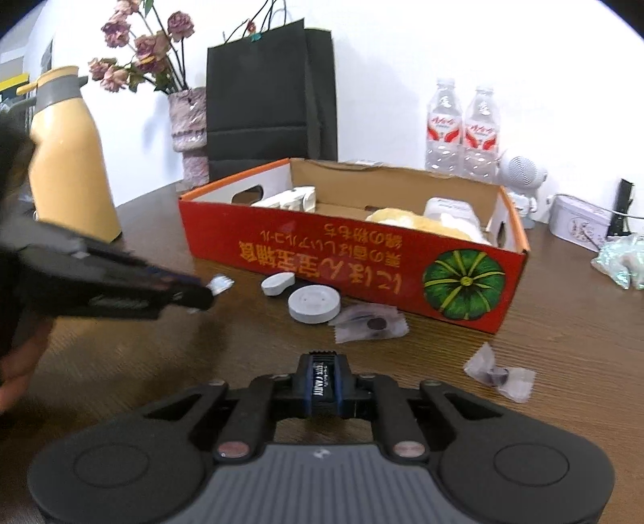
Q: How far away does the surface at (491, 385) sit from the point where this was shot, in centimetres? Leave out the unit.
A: 16.0
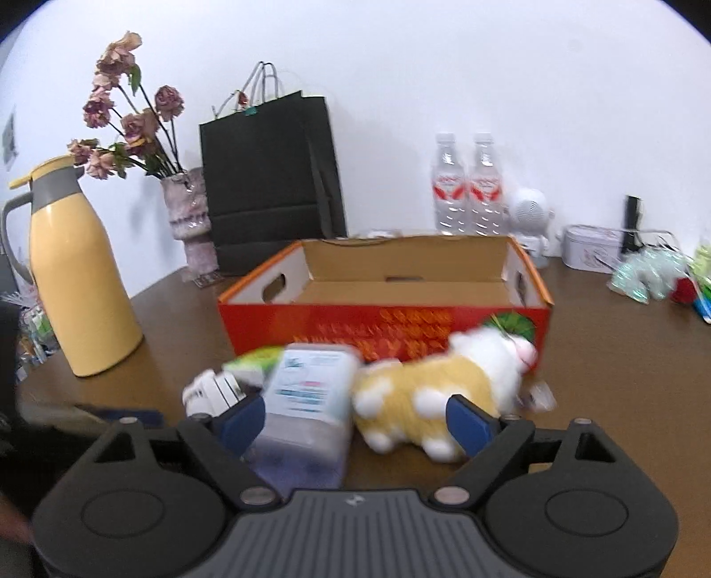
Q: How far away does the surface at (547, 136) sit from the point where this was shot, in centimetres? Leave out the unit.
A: 44.9
